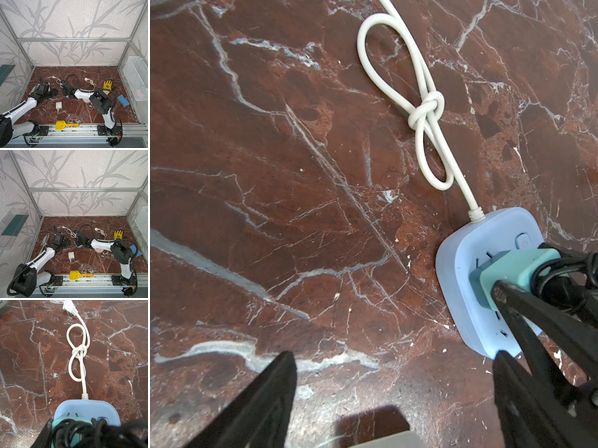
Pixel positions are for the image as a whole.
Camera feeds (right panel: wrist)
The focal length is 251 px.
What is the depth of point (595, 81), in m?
0.336
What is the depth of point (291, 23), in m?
0.177
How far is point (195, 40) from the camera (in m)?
0.152
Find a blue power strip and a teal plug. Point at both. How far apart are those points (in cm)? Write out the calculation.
Blue power strip: pixel (455, 264), depth ≈ 18.1 cm
Teal plug: pixel (509, 264), depth ≈ 16.0 cm
Difference across the image ≈ 2.9 cm
Depth difference = 18.1 - 16.0 = 2.1 cm
Total distance = sqrt(difference across the image^2 + depth difference^2) = sqrt(2.9^2 + 2.1^2) = 3.6 cm
